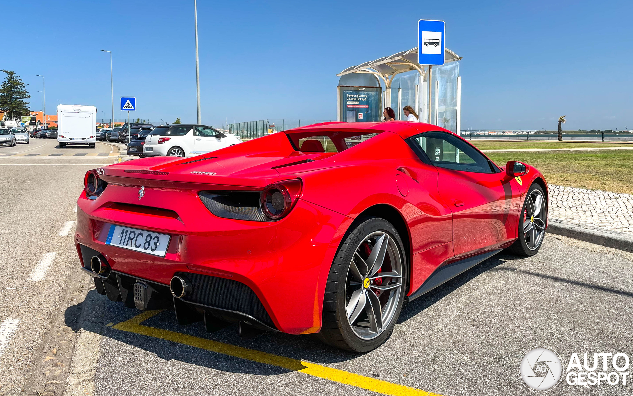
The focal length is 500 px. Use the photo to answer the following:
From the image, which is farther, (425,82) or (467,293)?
(425,82)

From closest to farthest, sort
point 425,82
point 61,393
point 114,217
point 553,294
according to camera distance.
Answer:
point 61,393, point 114,217, point 553,294, point 425,82

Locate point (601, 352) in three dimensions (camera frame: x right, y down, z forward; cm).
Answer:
(164, 89, 285)

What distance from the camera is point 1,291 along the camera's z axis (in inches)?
151

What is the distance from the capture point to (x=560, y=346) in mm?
2934

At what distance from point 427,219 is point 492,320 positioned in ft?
2.78

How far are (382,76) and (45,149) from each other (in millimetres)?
26647

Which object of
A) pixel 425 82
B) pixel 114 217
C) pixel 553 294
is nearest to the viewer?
pixel 114 217

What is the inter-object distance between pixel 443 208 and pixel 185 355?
186 cm

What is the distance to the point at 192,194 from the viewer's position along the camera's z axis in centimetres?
252

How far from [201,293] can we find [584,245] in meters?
4.66

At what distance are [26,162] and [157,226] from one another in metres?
20.5

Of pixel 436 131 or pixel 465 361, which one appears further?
pixel 436 131

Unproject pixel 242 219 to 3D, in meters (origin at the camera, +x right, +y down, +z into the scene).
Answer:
(-0.35, 0.10, 2.38)

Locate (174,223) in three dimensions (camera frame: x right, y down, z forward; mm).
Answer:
(-718, 131, 2506)

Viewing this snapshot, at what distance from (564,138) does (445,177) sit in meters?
65.6

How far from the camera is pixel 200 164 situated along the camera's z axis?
3.05m

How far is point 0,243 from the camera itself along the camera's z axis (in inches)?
214

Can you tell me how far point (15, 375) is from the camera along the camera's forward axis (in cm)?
253

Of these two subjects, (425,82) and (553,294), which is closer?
(553,294)

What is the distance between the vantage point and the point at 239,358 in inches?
108

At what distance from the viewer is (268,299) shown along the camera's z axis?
2324mm

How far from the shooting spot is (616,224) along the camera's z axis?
609 cm
